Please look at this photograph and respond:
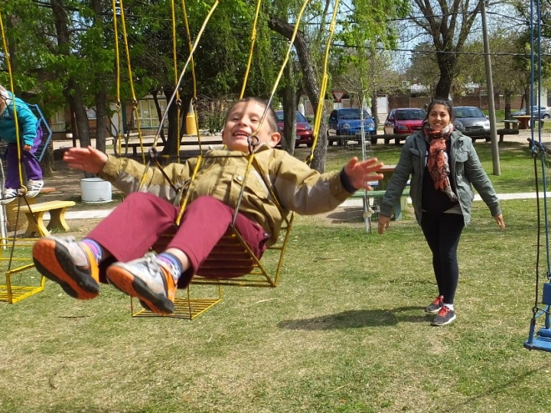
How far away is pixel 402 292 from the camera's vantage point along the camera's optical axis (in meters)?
6.08

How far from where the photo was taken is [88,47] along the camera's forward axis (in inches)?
528

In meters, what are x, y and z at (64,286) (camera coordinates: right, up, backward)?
(-0.90, -0.34, -2.87)

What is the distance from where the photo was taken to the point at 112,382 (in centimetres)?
444

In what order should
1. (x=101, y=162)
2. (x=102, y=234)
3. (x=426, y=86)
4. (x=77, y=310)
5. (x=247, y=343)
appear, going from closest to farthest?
(x=102, y=234) < (x=101, y=162) < (x=247, y=343) < (x=77, y=310) < (x=426, y=86)

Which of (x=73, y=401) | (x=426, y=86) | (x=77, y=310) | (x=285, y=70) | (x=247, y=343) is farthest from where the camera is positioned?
(x=426, y=86)

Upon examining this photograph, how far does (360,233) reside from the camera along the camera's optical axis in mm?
9189

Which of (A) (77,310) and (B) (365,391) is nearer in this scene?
(B) (365,391)

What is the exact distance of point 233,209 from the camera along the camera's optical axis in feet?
10.8

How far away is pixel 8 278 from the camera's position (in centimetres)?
501

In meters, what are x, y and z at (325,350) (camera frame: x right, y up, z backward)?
(0.35, -1.01, -4.71)

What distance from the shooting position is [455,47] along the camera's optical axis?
27.6 m

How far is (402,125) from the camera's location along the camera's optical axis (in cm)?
2788

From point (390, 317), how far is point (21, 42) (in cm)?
1093

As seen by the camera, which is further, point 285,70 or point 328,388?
point 285,70

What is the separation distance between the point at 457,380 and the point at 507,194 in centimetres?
919

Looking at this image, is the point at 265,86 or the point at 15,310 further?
the point at 265,86

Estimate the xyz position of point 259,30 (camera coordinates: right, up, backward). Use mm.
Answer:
(-358, 3849, -14551)

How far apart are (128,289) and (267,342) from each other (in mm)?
2451

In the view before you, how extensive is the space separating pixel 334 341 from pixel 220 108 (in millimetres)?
31425

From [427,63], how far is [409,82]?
8480 mm

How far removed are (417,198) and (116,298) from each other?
3.15 meters

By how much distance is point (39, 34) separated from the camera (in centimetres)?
1428
